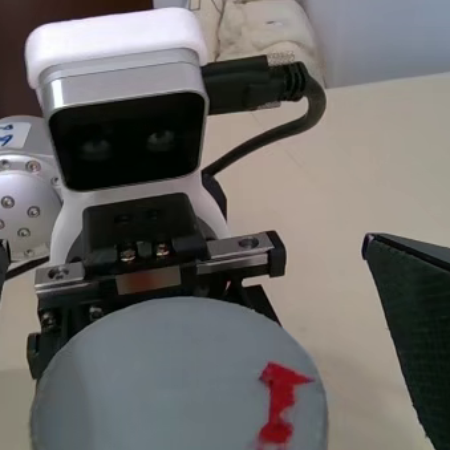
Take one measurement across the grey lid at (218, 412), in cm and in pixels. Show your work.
True span ~ 4.5 cm
Endpoints: (32, 412), (325, 412)
Apparent span = 325 - 32 = 293 px
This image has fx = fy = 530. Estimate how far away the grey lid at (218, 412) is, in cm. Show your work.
Depth = focal length * true span / apparent span = 530 * 4.5 / 293 = 8.1 cm
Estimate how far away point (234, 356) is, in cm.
8.4
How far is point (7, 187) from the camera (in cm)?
22.3
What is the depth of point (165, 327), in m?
0.091
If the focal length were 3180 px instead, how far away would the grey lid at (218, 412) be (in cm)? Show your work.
Depth = focal length * true span / apparent span = 3180 * 4.5 / 293 = 48.8 cm
